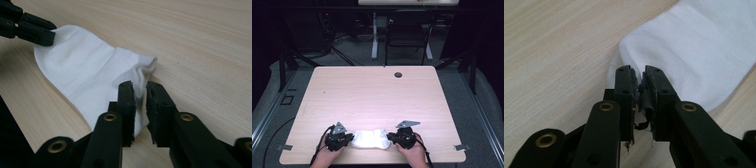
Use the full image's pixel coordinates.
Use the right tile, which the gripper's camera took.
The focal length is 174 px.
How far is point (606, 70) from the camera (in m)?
0.131
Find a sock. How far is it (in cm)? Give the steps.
Pixel: (710, 43)
Endpoints: (676, 5), (737, 84)
Size in pixels = √((737 − 676)² + (84 − 5)²) = 100 px
Actual size ≈ 7.9 cm
Depth = focal length × actual size / size in pixels = 174 × 7.9 / 100 = 13.7 cm
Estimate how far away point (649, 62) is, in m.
0.110
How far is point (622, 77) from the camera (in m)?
0.087
